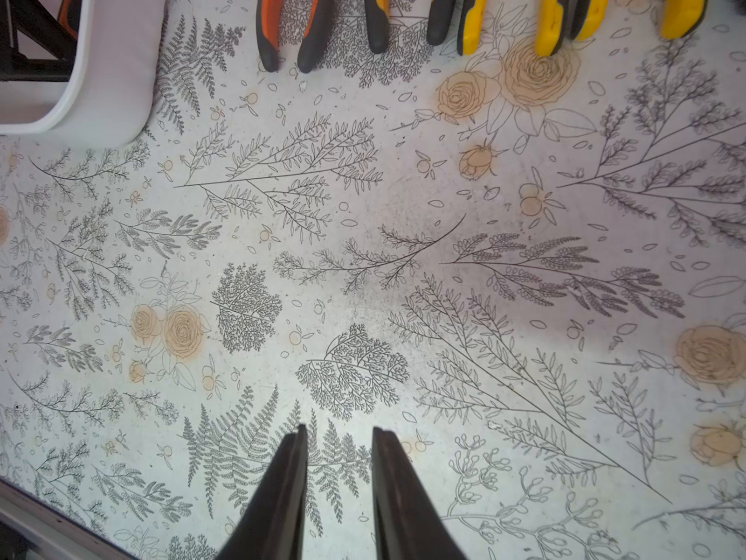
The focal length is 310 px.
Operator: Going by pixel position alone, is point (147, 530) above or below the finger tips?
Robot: Below.
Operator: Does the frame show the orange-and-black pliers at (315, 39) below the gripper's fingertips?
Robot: No.
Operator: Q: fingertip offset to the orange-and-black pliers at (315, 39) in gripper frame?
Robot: 1.5 centimeters left, 12.5 centimeters up and 18.7 centimeters forward.
